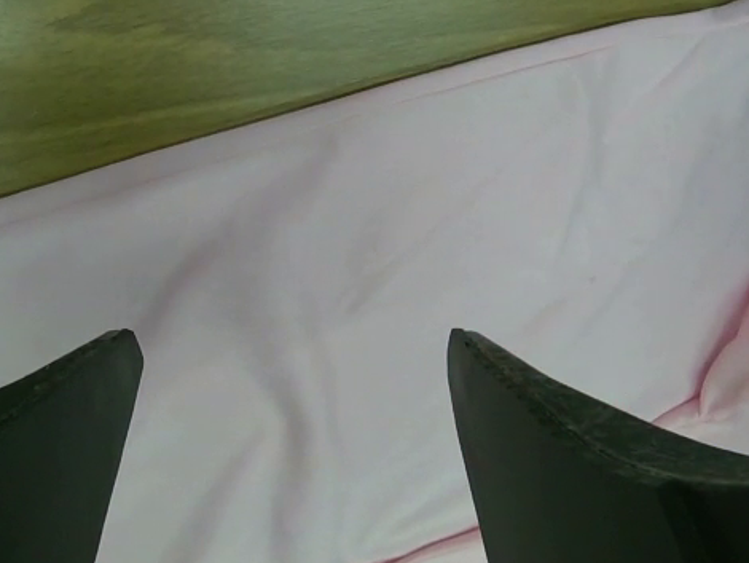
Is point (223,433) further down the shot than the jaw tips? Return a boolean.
True
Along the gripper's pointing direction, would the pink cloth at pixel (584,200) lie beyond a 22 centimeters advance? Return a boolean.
False
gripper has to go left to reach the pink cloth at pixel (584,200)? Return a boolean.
False
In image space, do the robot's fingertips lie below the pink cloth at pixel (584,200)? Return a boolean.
True
